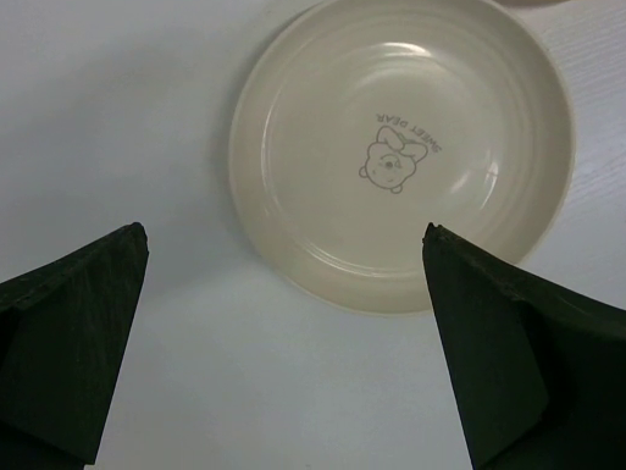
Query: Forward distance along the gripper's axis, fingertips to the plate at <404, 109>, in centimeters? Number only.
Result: 13.3
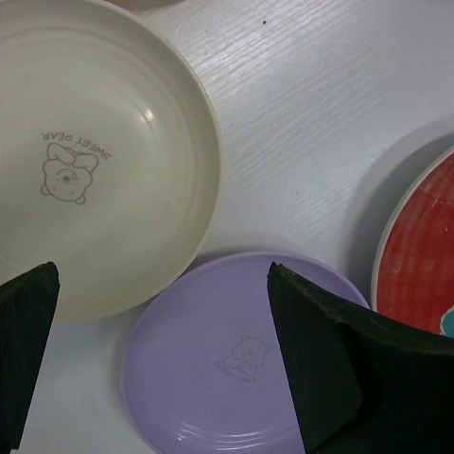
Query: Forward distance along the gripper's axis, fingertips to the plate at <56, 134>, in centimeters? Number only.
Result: 11.8
